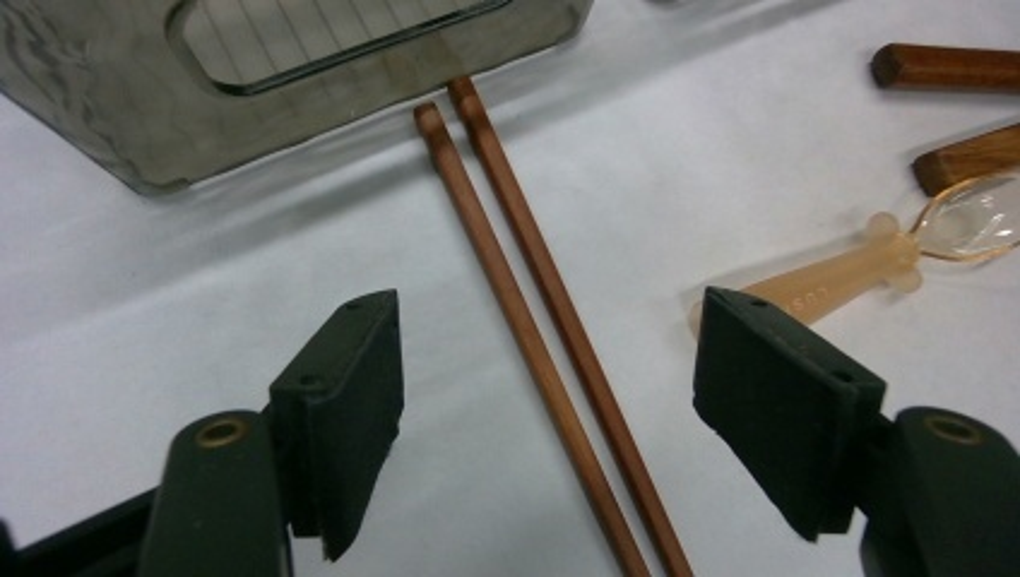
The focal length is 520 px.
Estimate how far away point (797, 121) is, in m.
0.187
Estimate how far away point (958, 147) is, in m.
0.182
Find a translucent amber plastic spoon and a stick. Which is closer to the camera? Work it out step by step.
Translucent amber plastic spoon: at (965, 229), depth ≈ 18.6 cm
Stick: at (470, 104), depth ≈ 16.4 cm
Comparison: 16.4 < 18.6
Closer to the camera: stick
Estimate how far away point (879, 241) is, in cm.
16.7
